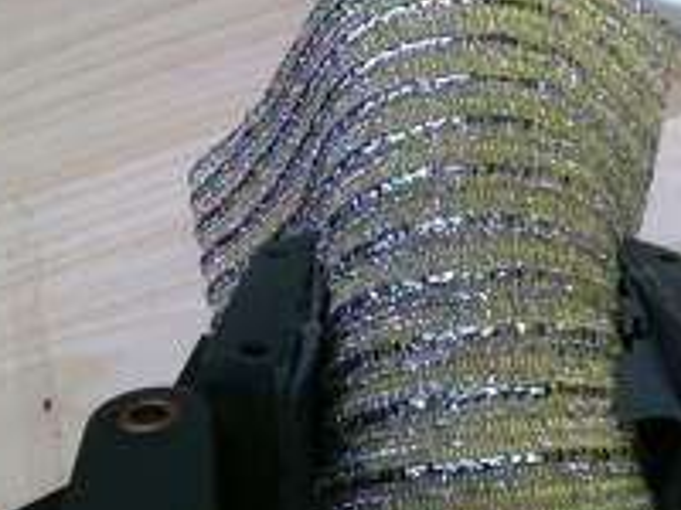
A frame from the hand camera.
* **the surface at (260, 93) z distance from camera:** 0.226 m.
* **the surface at (35, 402) camera distance:** 0.204 m.
* **the surface at (35, 226) range from camera:** 0.226 m.
* **viewer distance to the surface at (32, 73):** 0.252 m.
* **distance from camera to the surface at (80, 243):** 0.220 m.
* **the surface at (168, 460) camera depth:** 0.065 m.
* **the surface at (137, 93) camera distance:** 0.238 m.
